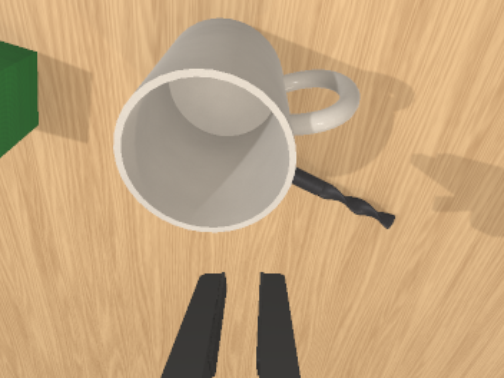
Right or left: which way to slide the gripper toward the drill bit?

right

Estimate the straight-line distance from the gripper tips to the mug. In mm, please. Just the number.

178

how far is the hand from the surface at [125, 19] at the finger tips
In mm, please. Just the number.

198

